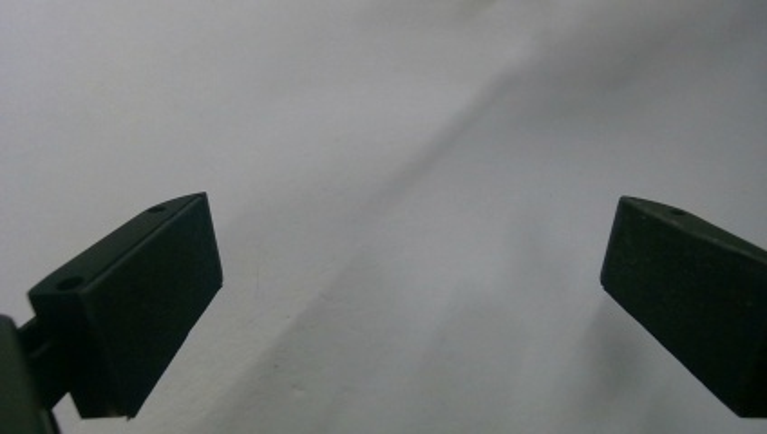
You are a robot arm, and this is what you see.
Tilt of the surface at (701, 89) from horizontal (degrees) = 0°
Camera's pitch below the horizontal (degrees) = 57°
